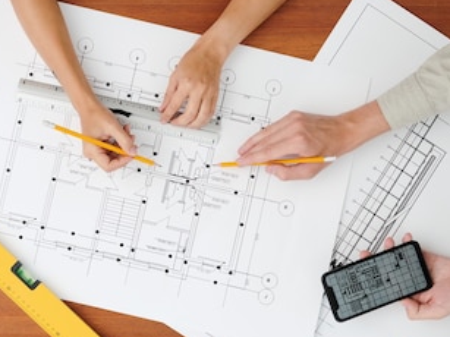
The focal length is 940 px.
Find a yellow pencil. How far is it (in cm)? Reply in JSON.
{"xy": [288, 161], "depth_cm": 135.6}
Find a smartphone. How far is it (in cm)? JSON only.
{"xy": [377, 280], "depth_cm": 135.9}
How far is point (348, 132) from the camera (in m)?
1.362
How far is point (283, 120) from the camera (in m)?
1.361
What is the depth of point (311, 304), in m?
1.374
